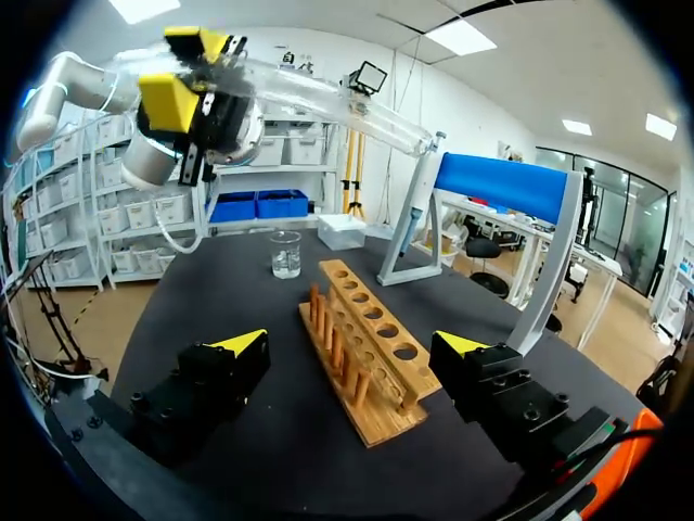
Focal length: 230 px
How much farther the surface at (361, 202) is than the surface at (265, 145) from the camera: 116 centimeters.
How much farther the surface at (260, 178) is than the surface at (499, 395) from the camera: 207 centimeters.
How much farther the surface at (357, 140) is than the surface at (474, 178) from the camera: 190 centimeters.
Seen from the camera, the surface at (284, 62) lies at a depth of 167 centimeters.
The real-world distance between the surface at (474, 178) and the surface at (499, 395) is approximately 32 centimeters.
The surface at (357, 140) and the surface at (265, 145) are 107 centimeters apart.
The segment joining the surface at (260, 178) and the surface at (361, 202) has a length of 118 centimeters.
